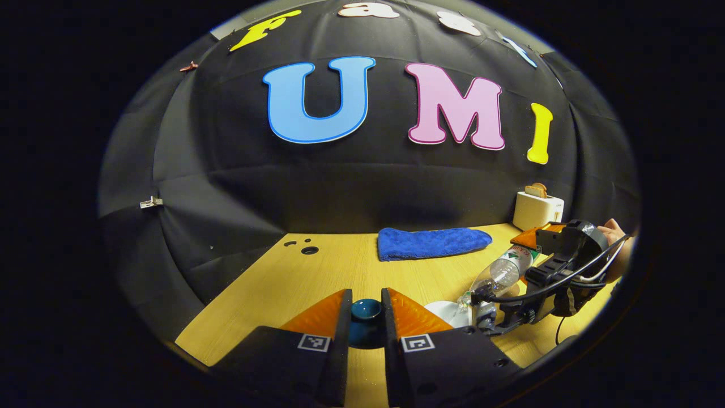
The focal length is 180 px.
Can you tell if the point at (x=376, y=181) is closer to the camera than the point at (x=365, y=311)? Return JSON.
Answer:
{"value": false}
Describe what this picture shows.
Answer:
A fisheye view from a gripper shows a wooden table with several household items and another gripper device on it, in front of a black curtain with large colorful letters.
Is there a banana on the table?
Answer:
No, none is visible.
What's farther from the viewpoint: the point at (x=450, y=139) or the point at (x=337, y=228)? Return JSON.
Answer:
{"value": "point at (x=337, y=228)"}
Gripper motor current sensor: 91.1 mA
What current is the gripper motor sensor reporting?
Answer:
91.1 mA
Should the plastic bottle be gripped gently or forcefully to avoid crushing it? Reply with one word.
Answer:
Gently
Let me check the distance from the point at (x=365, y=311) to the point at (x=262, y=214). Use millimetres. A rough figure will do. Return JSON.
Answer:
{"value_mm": 611}
